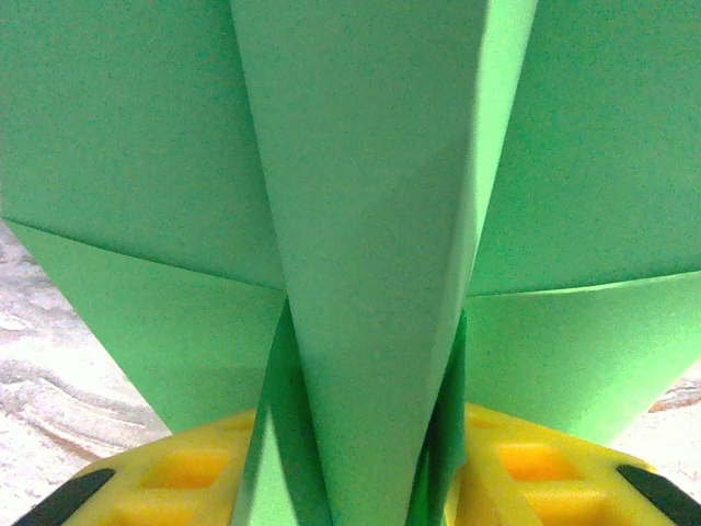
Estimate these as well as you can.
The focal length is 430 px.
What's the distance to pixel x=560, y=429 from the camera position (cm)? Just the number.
8.4

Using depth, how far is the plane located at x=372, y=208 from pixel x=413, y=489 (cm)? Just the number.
5.6

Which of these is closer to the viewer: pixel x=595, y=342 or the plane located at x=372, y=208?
plane located at x=372, y=208

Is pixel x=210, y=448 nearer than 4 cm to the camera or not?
no

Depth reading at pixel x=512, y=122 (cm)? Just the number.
6.4

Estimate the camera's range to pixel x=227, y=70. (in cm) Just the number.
6.4

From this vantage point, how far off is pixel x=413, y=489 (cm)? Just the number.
8.0

